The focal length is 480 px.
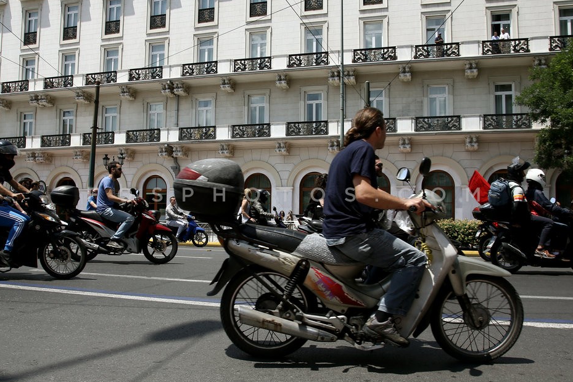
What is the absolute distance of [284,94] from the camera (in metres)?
26.6

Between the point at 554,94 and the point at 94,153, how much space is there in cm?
2056

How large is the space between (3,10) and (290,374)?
37781mm

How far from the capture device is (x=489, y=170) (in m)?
23.6

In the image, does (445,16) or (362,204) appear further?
(445,16)

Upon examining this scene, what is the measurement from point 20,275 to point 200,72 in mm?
21792

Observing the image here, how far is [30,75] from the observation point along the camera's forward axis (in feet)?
105

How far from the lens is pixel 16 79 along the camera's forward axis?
31.9 meters

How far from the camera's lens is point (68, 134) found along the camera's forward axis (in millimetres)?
29889

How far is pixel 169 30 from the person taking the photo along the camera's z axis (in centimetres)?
2871

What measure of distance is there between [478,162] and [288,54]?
452 inches

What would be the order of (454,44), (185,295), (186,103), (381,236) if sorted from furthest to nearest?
1. (186,103)
2. (454,44)
3. (185,295)
4. (381,236)

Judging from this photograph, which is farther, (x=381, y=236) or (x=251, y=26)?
(x=251, y=26)

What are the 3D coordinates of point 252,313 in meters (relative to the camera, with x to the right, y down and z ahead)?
(-0.23, 0.84, 3.23)

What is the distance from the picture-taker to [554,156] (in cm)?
2034

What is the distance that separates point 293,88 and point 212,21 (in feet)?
21.5

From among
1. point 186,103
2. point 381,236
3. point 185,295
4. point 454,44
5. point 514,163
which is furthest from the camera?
point 186,103

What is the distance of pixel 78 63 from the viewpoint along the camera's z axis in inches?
1202

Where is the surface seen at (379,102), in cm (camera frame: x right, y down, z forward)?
(495, -474, 2548)

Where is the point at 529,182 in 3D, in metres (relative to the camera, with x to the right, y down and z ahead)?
(4.35, -0.16, 8.54)

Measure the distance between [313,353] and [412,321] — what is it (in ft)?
2.68

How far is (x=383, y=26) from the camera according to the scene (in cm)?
2540

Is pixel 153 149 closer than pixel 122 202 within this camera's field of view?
No
